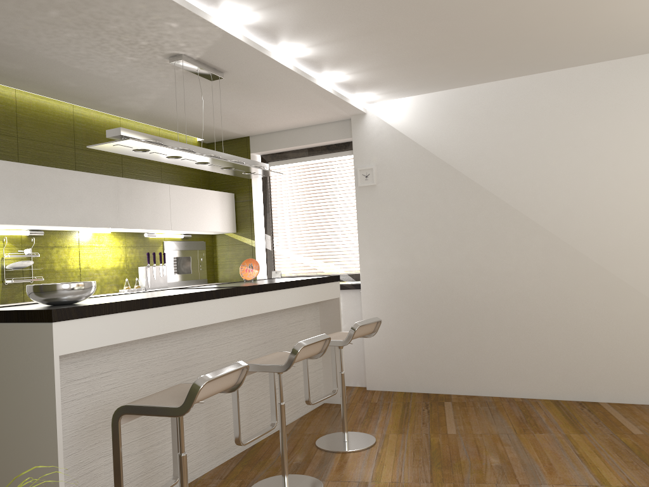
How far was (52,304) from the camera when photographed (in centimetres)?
269

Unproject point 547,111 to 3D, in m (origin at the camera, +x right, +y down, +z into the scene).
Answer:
(1.88, -1.11, 4.73)

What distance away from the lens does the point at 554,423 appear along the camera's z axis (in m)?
4.07

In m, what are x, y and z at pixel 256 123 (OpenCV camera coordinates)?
(-0.68, -1.19, 5.60)

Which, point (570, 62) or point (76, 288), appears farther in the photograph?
point (570, 62)

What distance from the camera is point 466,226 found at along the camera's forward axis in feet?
16.5

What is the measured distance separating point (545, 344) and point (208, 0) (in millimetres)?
3705

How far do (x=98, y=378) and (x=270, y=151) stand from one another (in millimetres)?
3752

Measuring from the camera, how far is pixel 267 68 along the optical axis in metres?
4.03

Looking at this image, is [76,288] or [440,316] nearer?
[76,288]

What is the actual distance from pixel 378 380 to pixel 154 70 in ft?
11.1

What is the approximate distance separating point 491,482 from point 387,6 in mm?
2785

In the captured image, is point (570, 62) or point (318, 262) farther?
point (318, 262)

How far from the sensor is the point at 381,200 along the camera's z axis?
536 cm

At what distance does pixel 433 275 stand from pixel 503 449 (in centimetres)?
186

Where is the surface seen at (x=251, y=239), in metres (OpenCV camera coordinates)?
(-0.80, -0.04, 6.12)

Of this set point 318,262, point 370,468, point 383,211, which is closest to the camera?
point 370,468

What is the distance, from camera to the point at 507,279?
4868 millimetres

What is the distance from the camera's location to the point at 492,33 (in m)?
3.84

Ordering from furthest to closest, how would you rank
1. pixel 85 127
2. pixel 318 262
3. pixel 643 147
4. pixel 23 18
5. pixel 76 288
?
pixel 318 262 > pixel 85 127 > pixel 643 147 > pixel 23 18 > pixel 76 288

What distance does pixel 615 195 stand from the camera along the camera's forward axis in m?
4.51

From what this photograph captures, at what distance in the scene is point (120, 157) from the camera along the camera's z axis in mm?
5169

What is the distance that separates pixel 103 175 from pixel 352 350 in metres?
2.83
